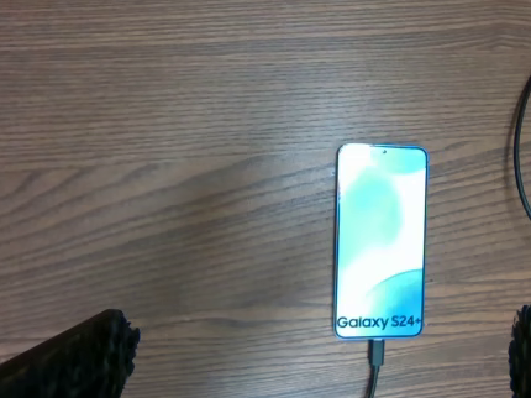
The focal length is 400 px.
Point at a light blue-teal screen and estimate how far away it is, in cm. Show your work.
Location: (382, 240)
Edge pixels: (378, 336), (382, 146)
Apparent span = sqrt((382 - 378)^2 + (336 - 146)^2) = 190 px
True span ≈ 15.6 cm
Depth = focal length * true span / apparent span = 400 * 15.6 / 190 = 32.8 cm
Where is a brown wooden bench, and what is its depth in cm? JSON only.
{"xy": [116, 115], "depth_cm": 30.6}
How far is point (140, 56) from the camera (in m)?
0.31
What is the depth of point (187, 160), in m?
0.31
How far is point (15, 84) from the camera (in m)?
0.29
